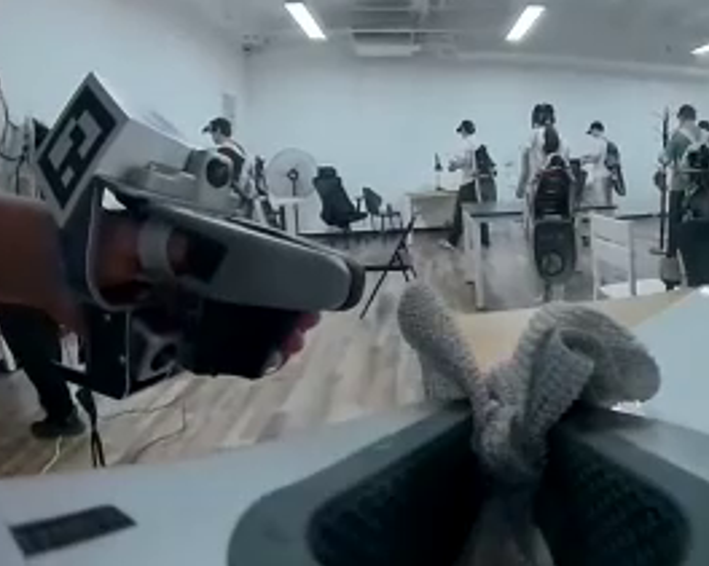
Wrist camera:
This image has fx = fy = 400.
Question: the spot at x=361, y=223 or the spot at x=264, y=366 nearer to camera
Answer: The spot at x=264, y=366.

Question: What distance separates the spot at x=447, y=366 from the camera? (in meters)
Answer: Roughly 0.11m.

Question: the spot at x=345, y=387 vs the spot at x=428, y=266, which is further away
Answer: The spot at x=428, y=266.

